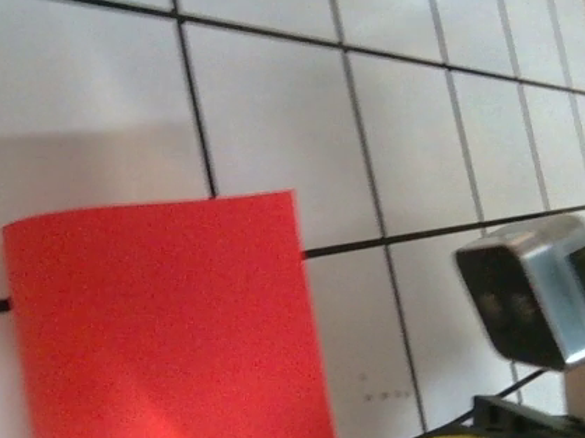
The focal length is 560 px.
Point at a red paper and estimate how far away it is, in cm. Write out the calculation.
Position in the image: (164, 316)
Edges: (34, 433), (323, 388)
Size in the image = √((323 − 34)² + (433 − 388)²) = 292 px
Physical size ≈ 8.3 cm
Depth = focal length × physical size ÷ size in the image = 560 × 8.3 ÷ 292 = 15.9 cm
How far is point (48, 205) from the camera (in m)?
0.172
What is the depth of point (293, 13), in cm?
25.7
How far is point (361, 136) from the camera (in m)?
0.276
